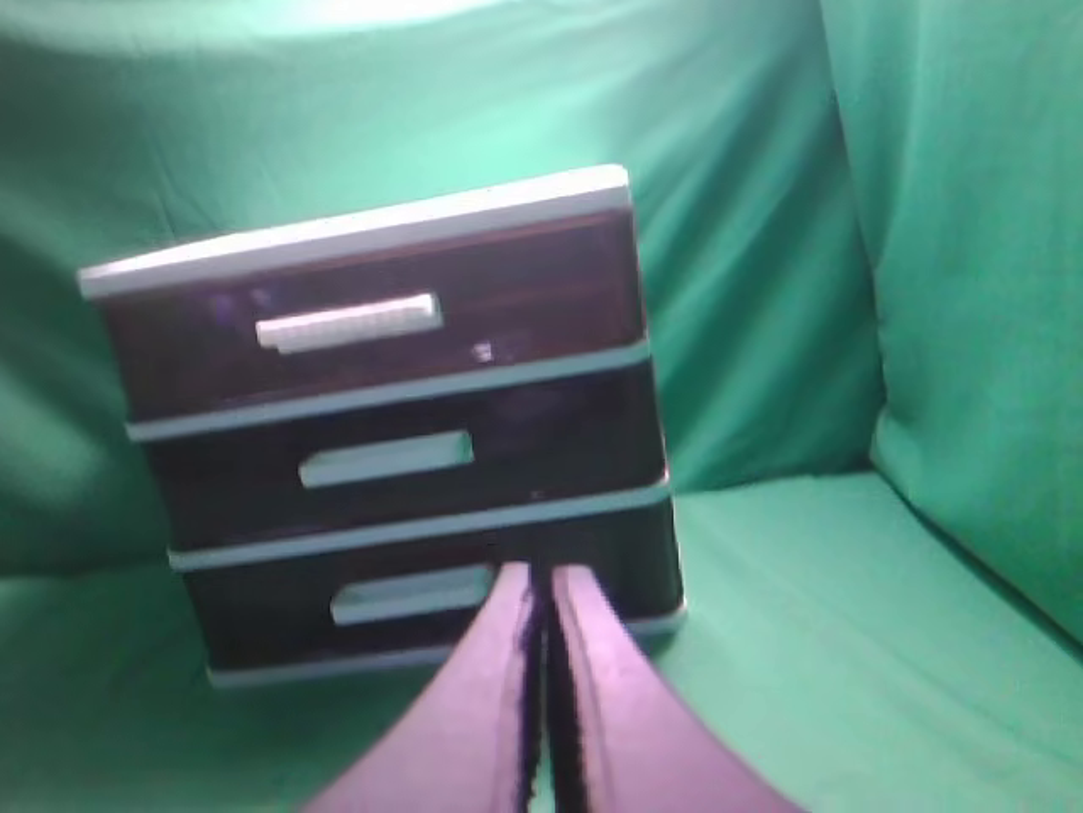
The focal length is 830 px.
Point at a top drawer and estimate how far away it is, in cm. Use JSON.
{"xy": [483, 280], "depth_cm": 47.4}
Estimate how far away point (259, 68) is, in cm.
65.7
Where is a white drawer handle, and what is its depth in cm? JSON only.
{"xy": [393, 317], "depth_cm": 48.0}
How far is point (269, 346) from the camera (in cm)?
49.3
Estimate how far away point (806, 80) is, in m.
0.659
